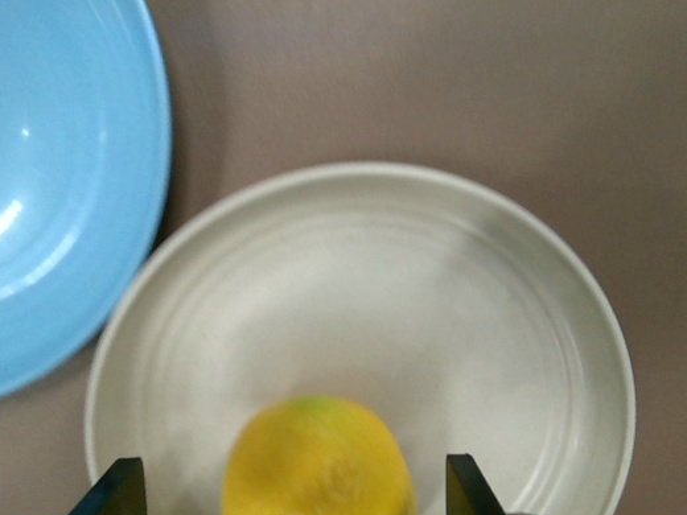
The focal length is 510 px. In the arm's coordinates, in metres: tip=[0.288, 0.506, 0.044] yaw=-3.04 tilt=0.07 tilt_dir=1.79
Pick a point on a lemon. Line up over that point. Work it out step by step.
Lemon: at (319, 491)
Where the gripper would land: (297, 462)
Error right in the picture ≈ 0.007 m
Error up in the picture ≈ 0.001 m
Picture right, in the arm's axes = (cos(yaw), sin(yaw)) = (cos(-3.04), sin(-3.04)) = (-0.995, -0.101)
Picture up, in the arm's axes = (-sin(yaw), cos(yaw)) = (0.101, -0.995)
Move = error right × picture right + error up × picture up = 0.007 × (-0.995, -0.101) + 0.001 × (0.101, -0.995) = (-0.007, -0.002) m
New position = tip + move = (0.288, 0.506) + (-0.007, -0.002) = (0.281, 0.504) m
Length of the move = √((-0.007)² + (-0.002)²) = 0.007 m
Already lined up (within 0.02 m)? 0.007 < 0.02, so yes
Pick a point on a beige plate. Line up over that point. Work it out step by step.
Beige plate: at (433, 288)
Where the gripper would land: (297, 462)
Error right in the picture ≈ 0.047 m
Error up in the picture ≈ 0.053 m
Picture right, in the arm's axes = (cos(yaw), sin(yaw)) = (cos(-3.04), sin(-3.04)) = (-0.995, -0.101)
Picture up, in the arm's axes = (-sin(yaw), cos(yaw)) = (0.101, -0.995)
Move = error right × picture right + error up × picture up = 0.047 × (-0.995, -0.101) + 0.053 × (0.101, -0.995) = (-0.041, -0.057) m
New position = tip + move = (0.288, 0.506) + (-0.041, -0.057) = (0.247, 0.449) m
Length of the move = √((-0.041)² + (-0.057)²) = 0.070 m
Already lined up (within 0.02 m)? 0.070 ≥ 0.02, so no
